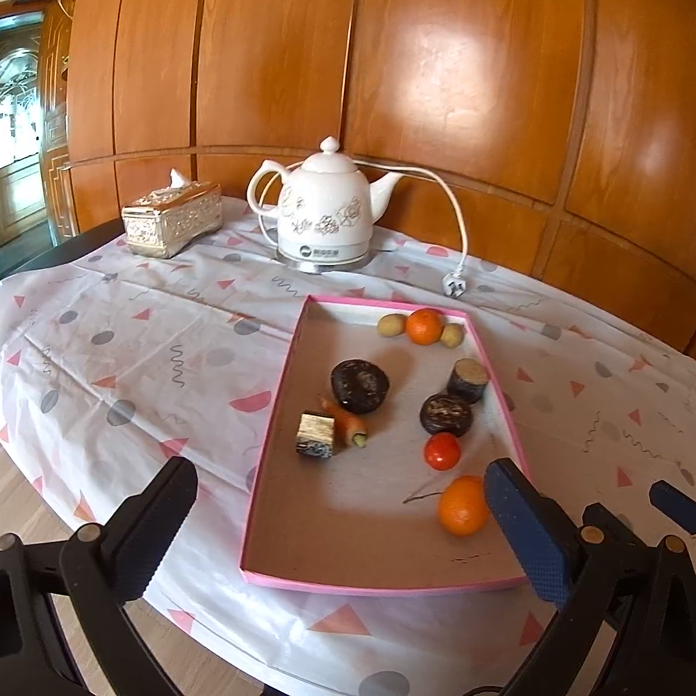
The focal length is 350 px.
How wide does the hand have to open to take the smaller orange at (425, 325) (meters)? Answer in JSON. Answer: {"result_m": 0.041}
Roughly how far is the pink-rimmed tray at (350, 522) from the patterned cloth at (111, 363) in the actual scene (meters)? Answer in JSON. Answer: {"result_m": 0.289}
